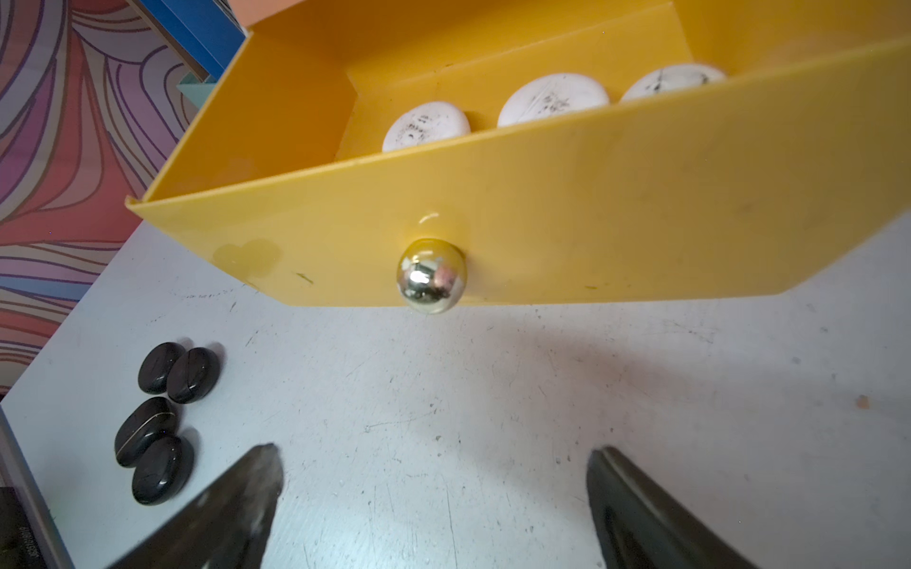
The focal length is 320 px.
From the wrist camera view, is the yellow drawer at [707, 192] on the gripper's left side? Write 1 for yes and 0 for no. 0
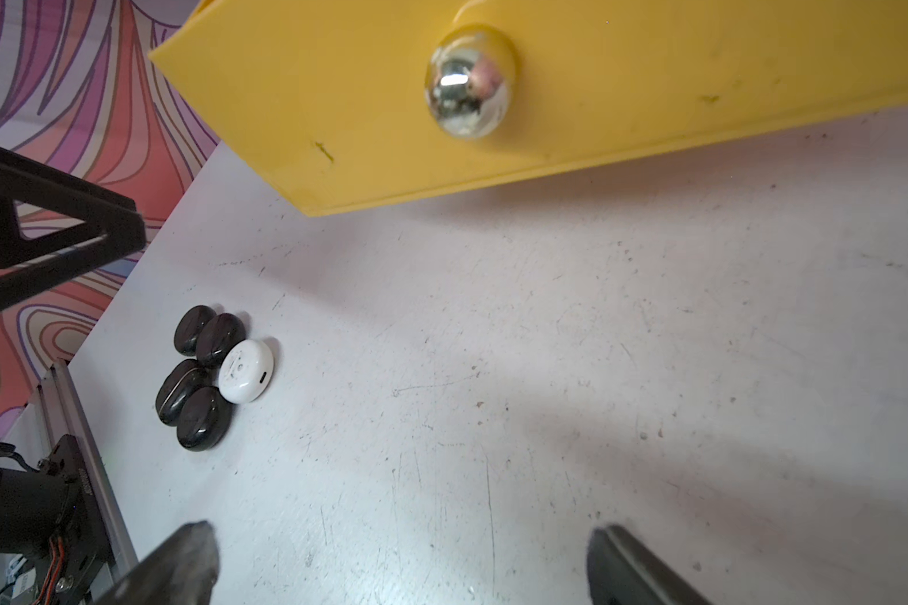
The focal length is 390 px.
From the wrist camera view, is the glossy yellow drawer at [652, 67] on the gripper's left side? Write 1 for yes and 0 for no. 0
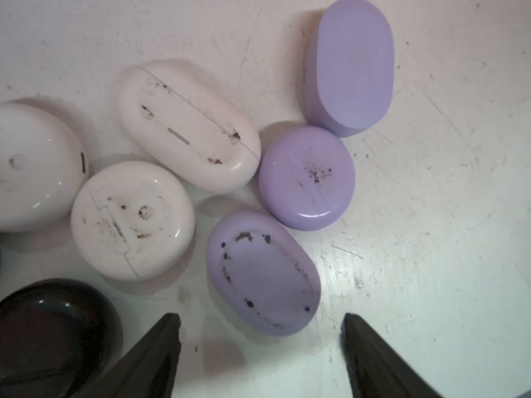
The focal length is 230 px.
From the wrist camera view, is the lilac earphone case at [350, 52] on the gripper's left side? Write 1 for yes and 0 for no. 0
